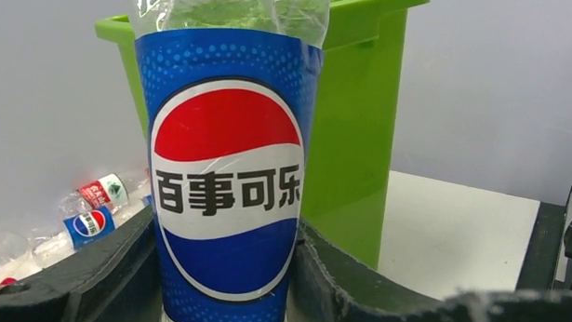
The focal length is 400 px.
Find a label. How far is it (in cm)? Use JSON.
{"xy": [229, 77], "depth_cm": 8.8}
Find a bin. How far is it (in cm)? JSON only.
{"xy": [344, 195], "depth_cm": 46.6}
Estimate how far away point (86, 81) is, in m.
0.755
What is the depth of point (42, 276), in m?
0.083
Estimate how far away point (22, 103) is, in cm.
67.6
